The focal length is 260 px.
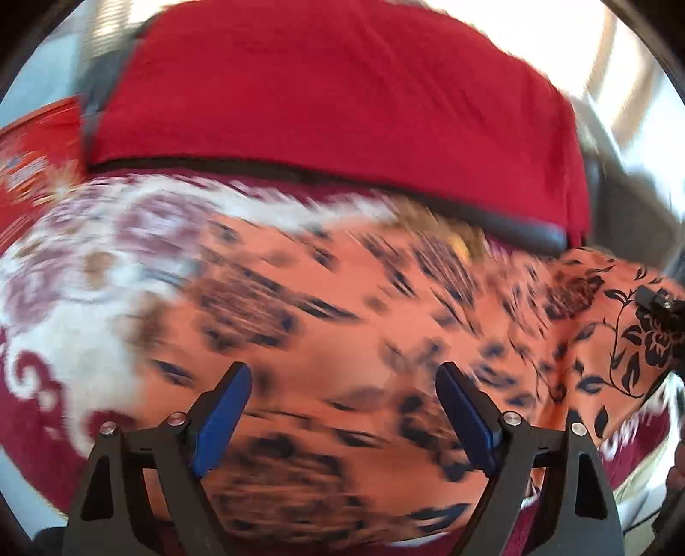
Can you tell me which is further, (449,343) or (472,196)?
(472,196)

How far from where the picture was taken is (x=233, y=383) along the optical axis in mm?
91

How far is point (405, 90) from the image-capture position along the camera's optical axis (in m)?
0.362

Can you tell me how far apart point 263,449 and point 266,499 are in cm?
2.5

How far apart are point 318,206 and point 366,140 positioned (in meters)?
0.174

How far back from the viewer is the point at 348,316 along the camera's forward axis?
0.512 ft

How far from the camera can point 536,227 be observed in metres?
0.413

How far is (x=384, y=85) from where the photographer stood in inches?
14.17

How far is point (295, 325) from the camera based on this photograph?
0.495 ft

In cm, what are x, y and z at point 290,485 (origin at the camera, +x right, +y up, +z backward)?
(-2.2, -8.6, -9.2)

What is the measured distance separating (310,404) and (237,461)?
4.7cm

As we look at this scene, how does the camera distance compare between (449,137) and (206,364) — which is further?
(449,137)

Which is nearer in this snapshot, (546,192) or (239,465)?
(239,465)

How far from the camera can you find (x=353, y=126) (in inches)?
14.76

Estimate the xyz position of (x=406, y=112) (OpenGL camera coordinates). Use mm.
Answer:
(117, 310, -372)

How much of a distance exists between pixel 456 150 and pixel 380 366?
419 millimetres

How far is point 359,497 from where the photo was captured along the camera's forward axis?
89 millimetres

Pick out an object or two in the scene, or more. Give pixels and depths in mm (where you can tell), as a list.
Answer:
- floral fleece blanket (86, 308)
- red cushion (334, 99): 363 mm
- orange floral garment (342, 342): 145 mm
